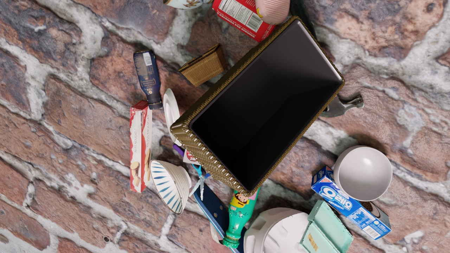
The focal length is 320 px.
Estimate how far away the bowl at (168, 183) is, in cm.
95.0
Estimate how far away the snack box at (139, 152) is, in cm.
95.2
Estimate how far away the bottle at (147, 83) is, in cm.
87.2
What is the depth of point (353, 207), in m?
0.820
